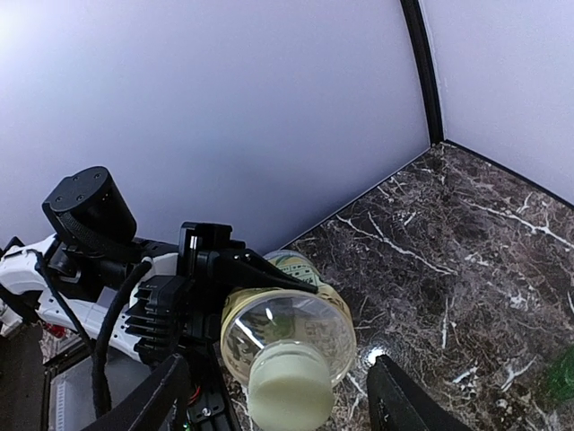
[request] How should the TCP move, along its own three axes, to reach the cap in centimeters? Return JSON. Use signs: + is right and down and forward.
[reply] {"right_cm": 0.3, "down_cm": 0.7, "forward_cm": -0.7}
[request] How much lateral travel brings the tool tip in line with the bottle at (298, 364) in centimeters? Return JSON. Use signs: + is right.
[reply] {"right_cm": 0.6}
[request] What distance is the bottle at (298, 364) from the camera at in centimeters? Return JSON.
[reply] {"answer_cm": 9.6}
